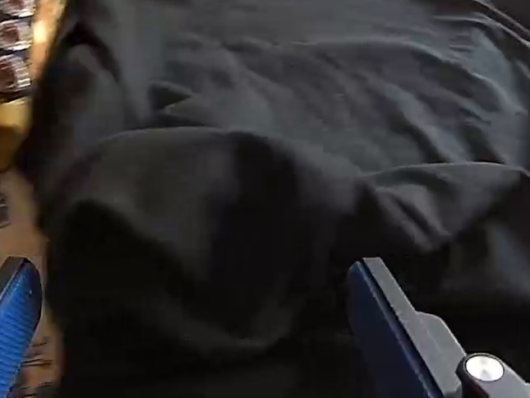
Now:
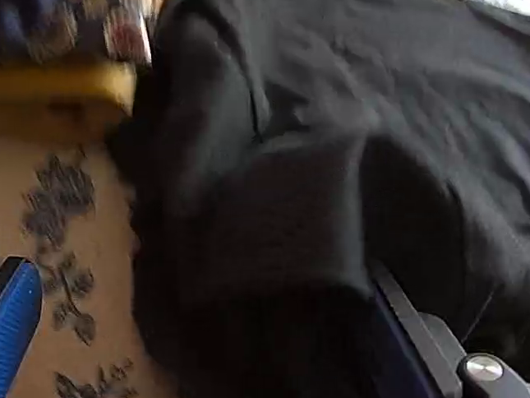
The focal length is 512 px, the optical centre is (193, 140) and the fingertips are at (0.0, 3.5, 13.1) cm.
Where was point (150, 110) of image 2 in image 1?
[46, 130]
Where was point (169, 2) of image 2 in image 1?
[60, 33]
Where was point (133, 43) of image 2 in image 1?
[10, 80]
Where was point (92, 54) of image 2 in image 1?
out of view
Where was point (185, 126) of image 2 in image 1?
[55, 142]
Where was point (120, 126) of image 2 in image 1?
[19, 148]
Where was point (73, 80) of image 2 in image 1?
out of view
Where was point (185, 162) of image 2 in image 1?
[49, 172]
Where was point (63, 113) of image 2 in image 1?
out of view
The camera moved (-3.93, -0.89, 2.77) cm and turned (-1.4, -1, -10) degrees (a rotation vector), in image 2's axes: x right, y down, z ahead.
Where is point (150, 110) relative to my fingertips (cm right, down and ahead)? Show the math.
In image 1: (46, 130)
Lens distortion: small
Without the rotation = (46, 130) rotated by (1.4, 1, 10) degrees = (60, 93)
Disparity in x = 60 − 150 = -90 px
Pixels from centre = 60 − 193 = -133 px
Depth = (focal length × move right − pixels from centre × move ahead) ÷ disparity = (512 × (-3.93) − (-133) × 2.77) ÷ (-90) = (-2012.16 − (-368.41)) ÷ (-90) = -1643.75 ÷ (-90) = 18.3 cm
Right of the camera = (x − centre x) × depth ÷ focal length = (150 − 193) × 18.3 ÷ 512 = -1.5 cm
Down from the camera = (y − centre y) × depth ÷ focal length = (110 − 140) × 18.3 ÷ 512 = -1.1 cm
Offset = (right, down, depth) − fingertips = (-1.5, -1.1, 18.3) − (0.0, 3.5, 13.1) = (-1.5, -4.6, 5.2) cm
Between the fingers? no
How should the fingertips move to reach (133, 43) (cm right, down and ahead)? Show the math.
In image 1: (10, 80)
Lens distortion: too large to triangulate
Depth ≈ 14.6 cm
Right of the camera = (x − centre x) × depth ÷ focal length = (133 − 193) × 14.6 ÷ 512 = -1.7 cm
Down from the camera = (y − centre y) × depth ÷ focal length = (43 − 140) × 14.6 ÷ 512 = -2.8 cm
Offset = (right, down, depth) − fingertips = (-1.7, -2.8, 14.6) − (0.0, 3.5, 13.1) = (-1.7, -6.3, 1.5) cm
Between the fingers? no
